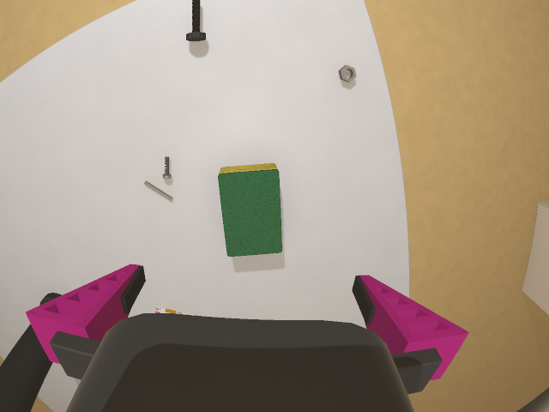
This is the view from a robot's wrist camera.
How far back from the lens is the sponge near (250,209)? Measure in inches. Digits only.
14.0
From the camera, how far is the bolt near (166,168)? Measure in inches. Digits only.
14.2
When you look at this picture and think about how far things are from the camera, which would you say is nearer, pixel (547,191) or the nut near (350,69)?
nut near (350,69)
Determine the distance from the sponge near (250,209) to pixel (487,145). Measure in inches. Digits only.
49.4
